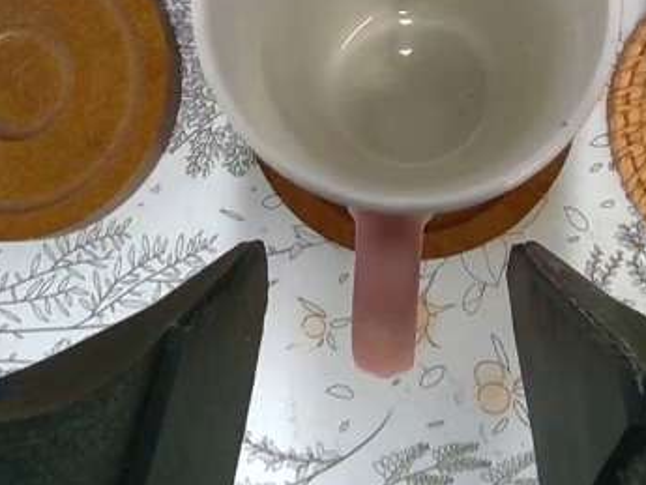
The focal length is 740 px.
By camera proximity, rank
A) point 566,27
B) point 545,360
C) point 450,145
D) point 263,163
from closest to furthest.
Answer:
point 545,360
point 566,27
point 450,145
point 263,163

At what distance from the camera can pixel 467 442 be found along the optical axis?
0.801 ft

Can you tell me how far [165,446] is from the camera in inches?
3.59

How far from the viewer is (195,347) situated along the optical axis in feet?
0.34

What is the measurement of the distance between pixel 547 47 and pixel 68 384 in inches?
5.11

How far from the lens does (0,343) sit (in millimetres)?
265

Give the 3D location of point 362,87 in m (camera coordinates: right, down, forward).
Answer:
(0.012, -0.049, 0.227)

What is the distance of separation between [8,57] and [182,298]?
0.590ft

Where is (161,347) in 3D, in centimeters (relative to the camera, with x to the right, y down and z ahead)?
(-2.0, 1.3, 9.5)

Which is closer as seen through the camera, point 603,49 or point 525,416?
point 603,49

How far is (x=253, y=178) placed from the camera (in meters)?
0.25

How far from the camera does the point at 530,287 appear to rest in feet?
0.42

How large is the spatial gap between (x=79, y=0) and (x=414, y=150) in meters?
0.12

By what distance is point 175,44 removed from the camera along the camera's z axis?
9.85 inches

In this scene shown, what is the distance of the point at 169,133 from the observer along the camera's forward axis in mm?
252

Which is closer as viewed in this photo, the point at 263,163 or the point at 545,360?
the point at 545,360

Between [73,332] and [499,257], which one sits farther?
[73,332]

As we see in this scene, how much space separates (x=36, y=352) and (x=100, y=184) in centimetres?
6.4

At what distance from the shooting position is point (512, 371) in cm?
24.2

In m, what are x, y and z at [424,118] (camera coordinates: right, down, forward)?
(0.032, -0.039, 0.226)

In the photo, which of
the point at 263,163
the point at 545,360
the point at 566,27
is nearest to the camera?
the point at 545,360

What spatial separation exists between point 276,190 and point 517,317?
4.59 inches

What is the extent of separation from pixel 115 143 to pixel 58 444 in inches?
7.65
